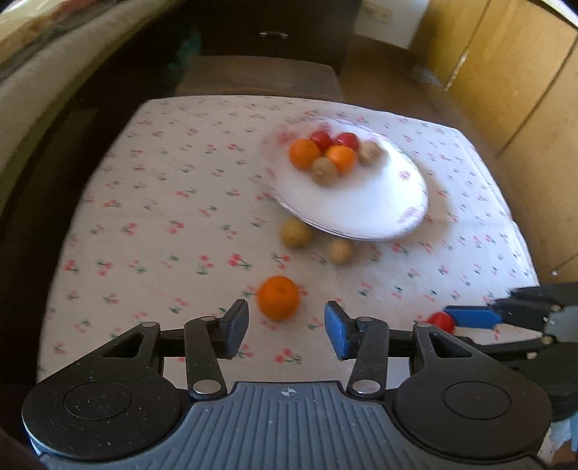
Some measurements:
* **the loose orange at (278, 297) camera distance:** 0.193m
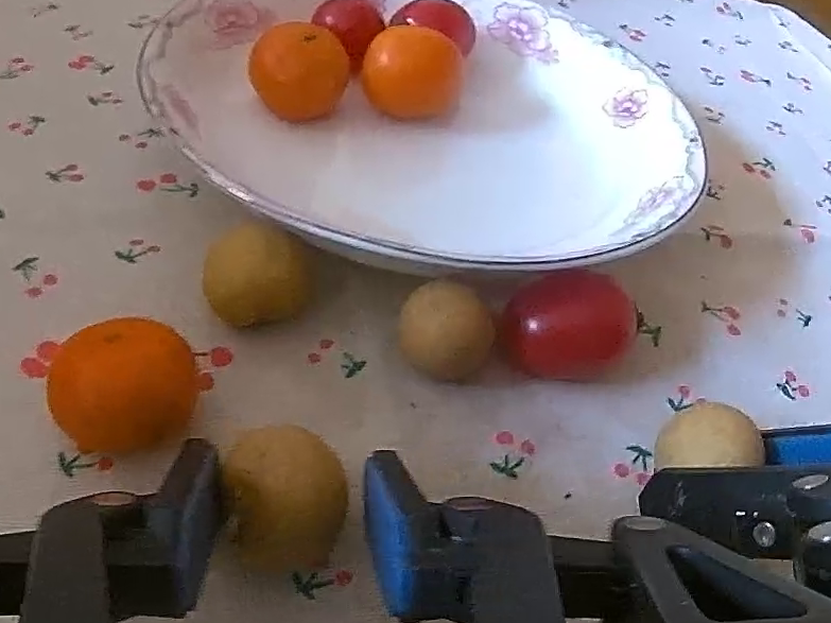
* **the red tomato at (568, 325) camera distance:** 0.191m
